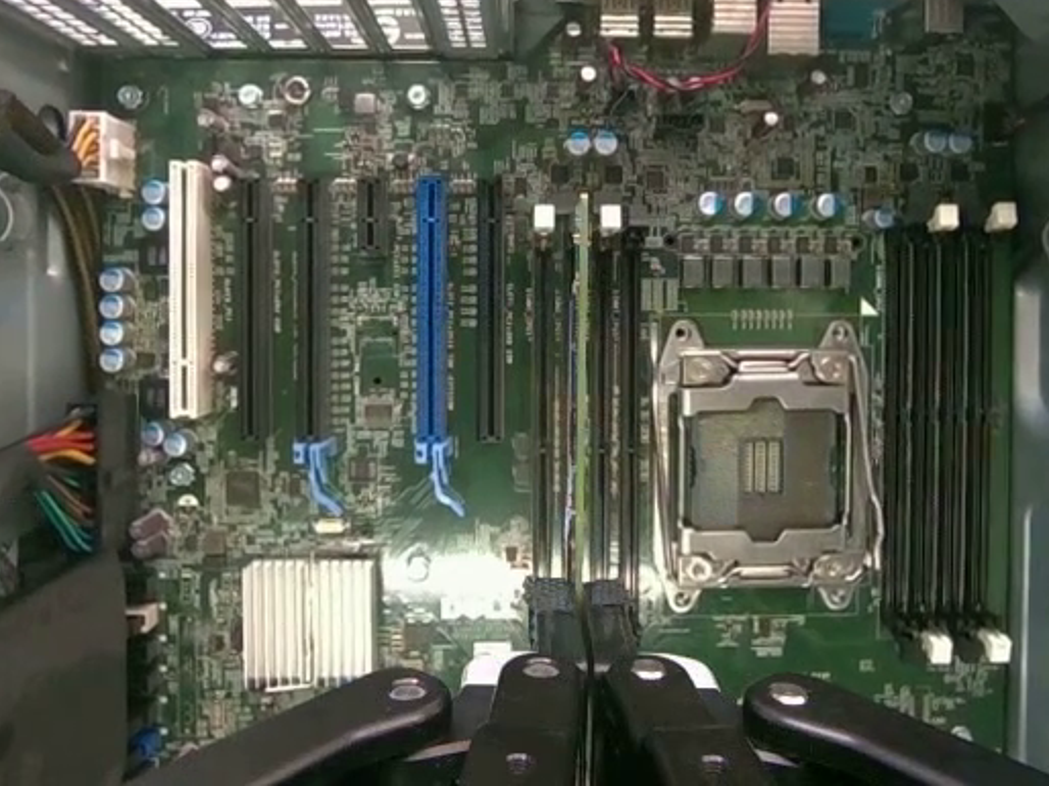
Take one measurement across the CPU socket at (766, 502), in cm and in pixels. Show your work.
True size ≈ 8.3 cm
Edges: (765, 351), (768, 585)
Size in pixels = sqrt((768 - 765)^2 + (585 - 351)^2) = 234 px
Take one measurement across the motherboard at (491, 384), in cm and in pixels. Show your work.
True size ≈ 31.8 cm
Edges: (123, 387), (1009, 380)
Size in pixels = sqrt((1009 - 123)^2 + (387 - 380)^2) = 886 px
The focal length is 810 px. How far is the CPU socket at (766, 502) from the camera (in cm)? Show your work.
Depth = focal length * true size / size in pixels = 810 * 8.3 / 234 = 28.7 cm
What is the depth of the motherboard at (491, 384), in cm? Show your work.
Depth = focal length * true size / size in pixels = 810 * 31.8 / 886 = 29.1 cm
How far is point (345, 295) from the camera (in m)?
0.285
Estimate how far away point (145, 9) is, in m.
0.236
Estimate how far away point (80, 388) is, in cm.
27.9
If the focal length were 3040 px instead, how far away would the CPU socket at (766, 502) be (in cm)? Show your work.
Depth = focal length * true size / size in pixels = 3040 * 8.3 / 234 = 107.8 cm
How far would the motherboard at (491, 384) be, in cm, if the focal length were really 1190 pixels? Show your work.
Depth = focal length * true size / size in pixels = 1190 * 31.8 / 886 = 42.7 cm
